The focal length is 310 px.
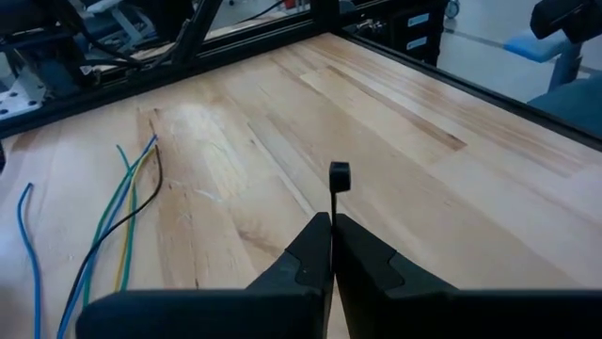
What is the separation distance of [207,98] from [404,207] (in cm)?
26.6

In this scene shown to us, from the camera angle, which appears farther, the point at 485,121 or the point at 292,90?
the point at 292,90

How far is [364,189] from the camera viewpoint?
218 millimetres

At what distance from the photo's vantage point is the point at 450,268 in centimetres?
16.6

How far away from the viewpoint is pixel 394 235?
0.611 ft

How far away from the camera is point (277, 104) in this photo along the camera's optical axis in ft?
1.07

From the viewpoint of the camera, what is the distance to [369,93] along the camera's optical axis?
0.32m

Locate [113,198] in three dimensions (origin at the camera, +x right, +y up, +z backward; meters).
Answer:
(-0.158, -0.021, -0.250)

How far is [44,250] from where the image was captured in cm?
21.7

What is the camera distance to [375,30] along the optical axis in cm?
50.2

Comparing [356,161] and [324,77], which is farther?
[324,77]

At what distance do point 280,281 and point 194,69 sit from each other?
41.4 centimetres

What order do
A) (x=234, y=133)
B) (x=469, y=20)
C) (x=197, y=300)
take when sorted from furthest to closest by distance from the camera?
(x=469, y=20) → (x=234, y=133) → (x=197, y=300)

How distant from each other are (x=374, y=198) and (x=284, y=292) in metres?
0.18

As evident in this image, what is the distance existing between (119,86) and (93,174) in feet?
0.53

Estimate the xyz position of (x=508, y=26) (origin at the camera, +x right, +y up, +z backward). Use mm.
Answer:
(1292, 917, -1900)

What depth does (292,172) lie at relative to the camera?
0.24m
